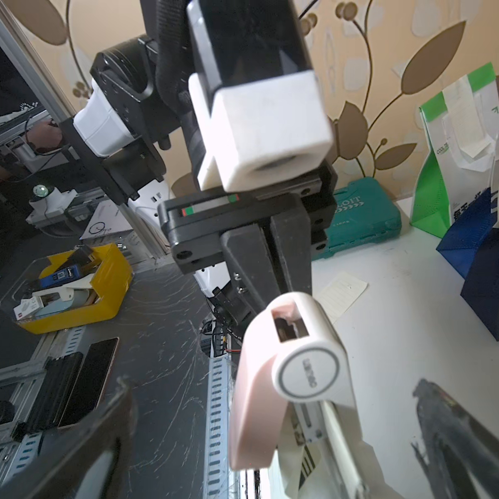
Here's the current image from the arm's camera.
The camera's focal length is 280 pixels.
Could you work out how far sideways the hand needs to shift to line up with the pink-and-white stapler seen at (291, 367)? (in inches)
Right by 0.2 inches.
